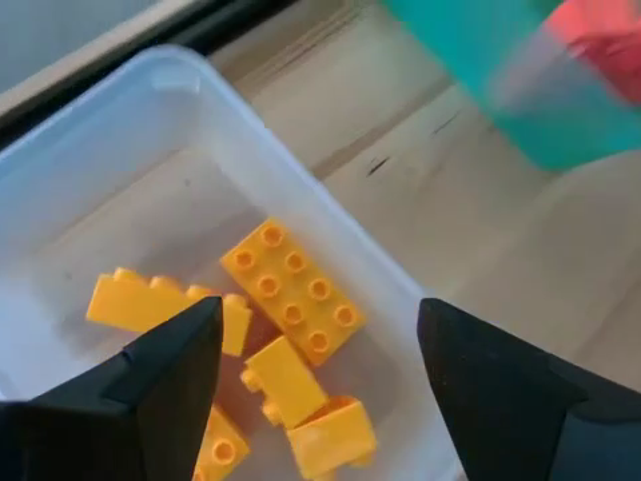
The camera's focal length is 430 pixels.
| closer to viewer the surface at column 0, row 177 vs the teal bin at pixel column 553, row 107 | the surface at column 0, row 177 |
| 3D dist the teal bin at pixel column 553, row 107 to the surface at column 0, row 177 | 9.6 inches |
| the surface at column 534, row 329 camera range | 9.0 inches |
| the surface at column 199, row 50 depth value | 9.2 inches |
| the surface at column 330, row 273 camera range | 8.6 inches |
